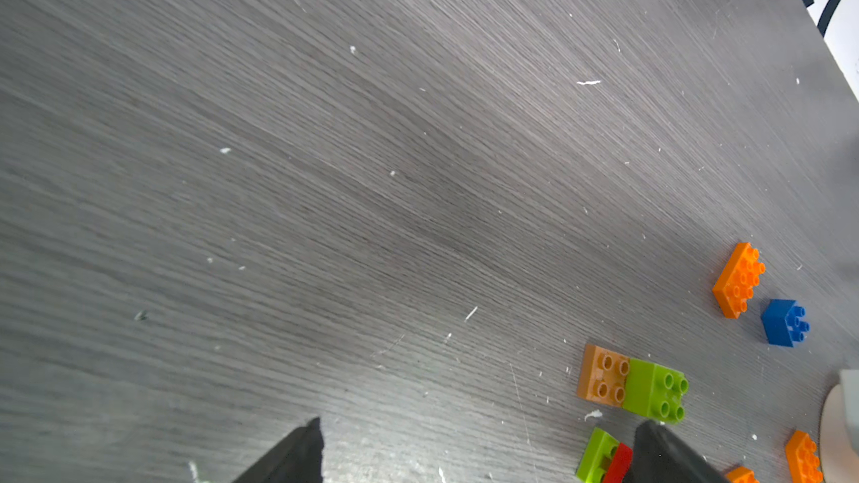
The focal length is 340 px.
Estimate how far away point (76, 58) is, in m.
0.120
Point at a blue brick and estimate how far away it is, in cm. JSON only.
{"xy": [784, 324], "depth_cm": 32.3}
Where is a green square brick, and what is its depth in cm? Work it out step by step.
Position in the image: (657, 387)
Opposite edges: (625, 385), (681, 397)
Span in pixels = √((681 − 625)² + (397 − 385)²) = 57 px
Physical span ≈ 3.6 cm
Depth = focal length × physical span / span in pixels = 340 × 3.6 / 57 = 21.5 cm
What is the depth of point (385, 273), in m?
0.166
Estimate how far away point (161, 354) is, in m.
0.126
